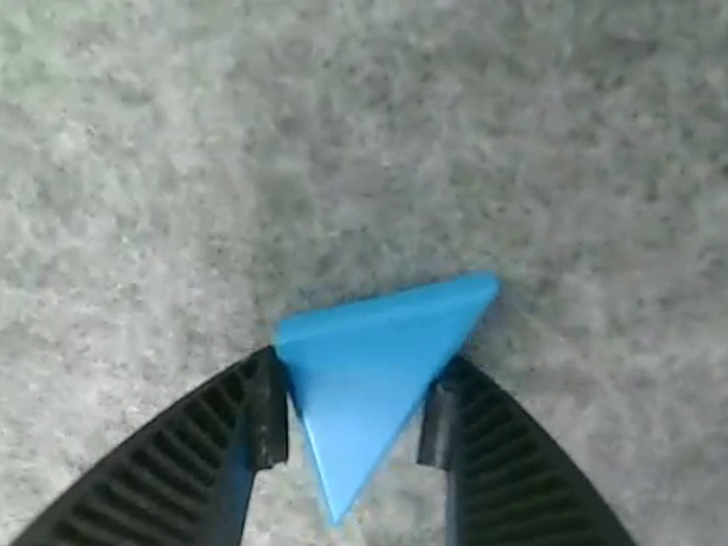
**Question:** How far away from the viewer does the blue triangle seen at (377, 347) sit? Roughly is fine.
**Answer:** 0.12 m

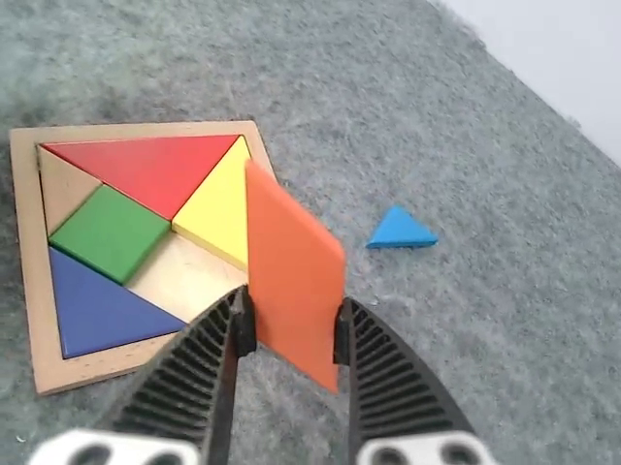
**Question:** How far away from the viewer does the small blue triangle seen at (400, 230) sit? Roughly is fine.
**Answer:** 0.26 m

